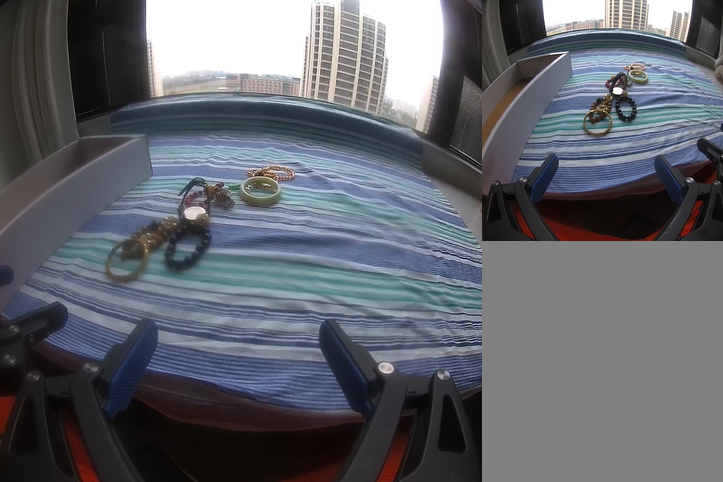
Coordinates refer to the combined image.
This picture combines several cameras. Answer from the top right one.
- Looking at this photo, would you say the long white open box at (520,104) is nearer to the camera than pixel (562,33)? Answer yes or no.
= yes
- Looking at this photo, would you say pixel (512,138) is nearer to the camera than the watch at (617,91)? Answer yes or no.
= yes
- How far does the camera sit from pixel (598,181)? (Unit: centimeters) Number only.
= 18.7
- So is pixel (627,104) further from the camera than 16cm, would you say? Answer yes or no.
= yes
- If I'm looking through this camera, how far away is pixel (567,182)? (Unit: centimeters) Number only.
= 18.2
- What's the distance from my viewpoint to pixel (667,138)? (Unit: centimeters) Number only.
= 23.8
